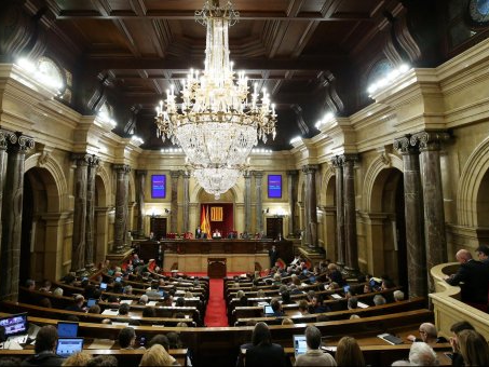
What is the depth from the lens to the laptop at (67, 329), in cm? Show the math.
Opposite edges: (56, 329), (78, 329)
True size across the view ≈ 31.9 cm
Size in pixels = 78 − 56 = 22 px
Focal length ≈ 320 px
Depth = focal length × true size / size in pixels = 320 × 31.9 / 22 = 464.0 cm
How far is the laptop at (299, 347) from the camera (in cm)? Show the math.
Opposite edges: (298, 334), (301, 354)
True size across the view ≈ 24.7 cm
Size in pixels = √((301 − 298)² + (354 − 334)²) = 20 px
Depth = focal length × true size / size in pixels = 320 × 24.7 / 20 = 395.2 cm
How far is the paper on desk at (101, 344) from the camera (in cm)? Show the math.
Opposite edges: (89, 344), (113, 344)
True size across the view ≈ 34.9 cm
Size in pixels = 113 − 89 = 24 px
Depth = focal length × true size / size in pixels = 320 × 34.9 / 24 = 465.3 cm
